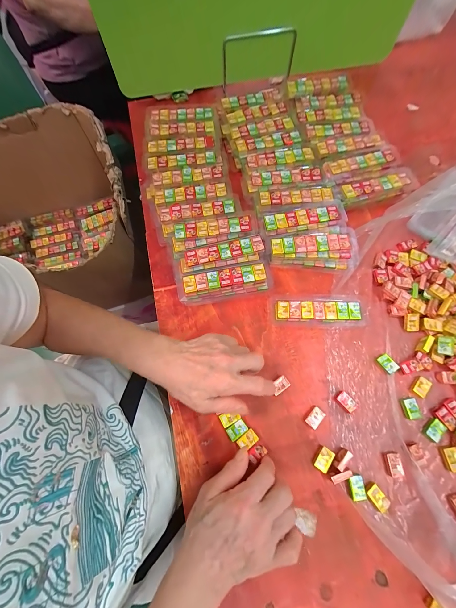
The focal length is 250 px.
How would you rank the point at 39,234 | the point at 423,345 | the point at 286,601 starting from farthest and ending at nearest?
1. the point at 39,234
2. the point at 423,345
3. the point at 286,601

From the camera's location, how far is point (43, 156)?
2.278ft

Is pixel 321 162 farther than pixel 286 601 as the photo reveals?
Yes

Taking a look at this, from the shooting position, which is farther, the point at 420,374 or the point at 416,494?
the point at 420,374

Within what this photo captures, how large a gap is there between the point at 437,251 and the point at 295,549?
0.450 meters

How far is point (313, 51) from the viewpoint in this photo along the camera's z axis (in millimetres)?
565

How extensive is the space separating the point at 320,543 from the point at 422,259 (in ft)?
1.384

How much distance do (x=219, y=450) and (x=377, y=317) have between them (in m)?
0.291

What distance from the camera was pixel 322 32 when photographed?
53.6 cm

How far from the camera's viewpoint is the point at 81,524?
0.206 meters

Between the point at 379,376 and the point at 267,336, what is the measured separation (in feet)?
0.533

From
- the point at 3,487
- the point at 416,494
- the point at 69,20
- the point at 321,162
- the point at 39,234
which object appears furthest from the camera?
the point at 39,234

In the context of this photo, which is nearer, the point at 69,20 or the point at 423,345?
the point at 423,345

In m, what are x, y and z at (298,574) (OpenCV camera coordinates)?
(0.077, 0.297, 0.270)

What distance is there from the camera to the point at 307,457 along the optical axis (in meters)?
0.309

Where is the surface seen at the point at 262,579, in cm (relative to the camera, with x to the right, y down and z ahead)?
(3.8, 30.5, 27.2)

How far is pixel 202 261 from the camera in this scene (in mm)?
370

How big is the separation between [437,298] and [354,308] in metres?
0.123

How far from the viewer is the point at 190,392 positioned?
0.270 m

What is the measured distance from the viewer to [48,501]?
189 mm

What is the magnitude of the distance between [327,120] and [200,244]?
35.9cm

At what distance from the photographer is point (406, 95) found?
0.546 metres

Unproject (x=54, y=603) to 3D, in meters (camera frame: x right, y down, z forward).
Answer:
(-0.121, 0.208, 0.170)
